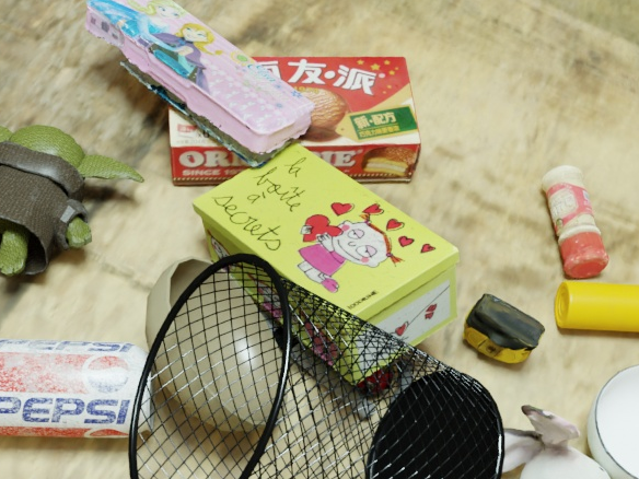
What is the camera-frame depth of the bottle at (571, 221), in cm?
95.7
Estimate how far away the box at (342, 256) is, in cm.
85.3
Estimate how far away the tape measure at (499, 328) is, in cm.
88.1
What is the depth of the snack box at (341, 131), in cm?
96.8
